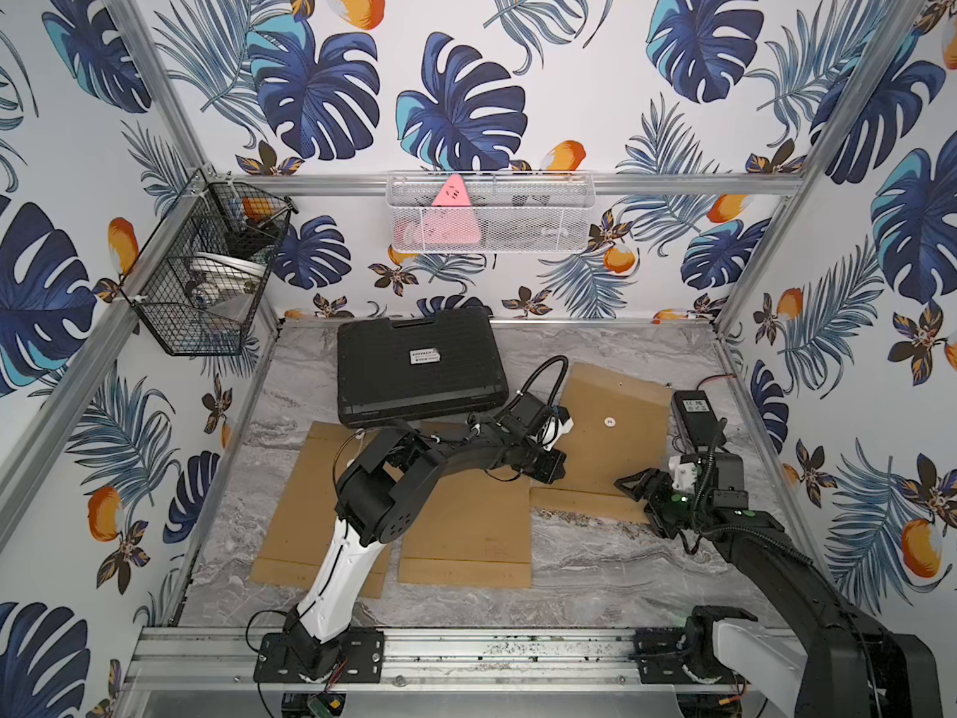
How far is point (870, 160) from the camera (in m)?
0.808
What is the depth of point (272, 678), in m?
0.737
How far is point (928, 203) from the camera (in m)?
0.697
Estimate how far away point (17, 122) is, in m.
0.571
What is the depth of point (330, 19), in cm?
74.4
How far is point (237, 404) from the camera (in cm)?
112.2
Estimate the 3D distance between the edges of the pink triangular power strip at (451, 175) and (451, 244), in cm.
12.9
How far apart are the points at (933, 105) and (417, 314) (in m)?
1.044
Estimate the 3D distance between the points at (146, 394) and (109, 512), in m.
0.196
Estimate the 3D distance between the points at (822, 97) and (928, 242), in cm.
33.7
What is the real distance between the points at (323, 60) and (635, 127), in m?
0.568
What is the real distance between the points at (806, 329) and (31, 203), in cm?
128.6
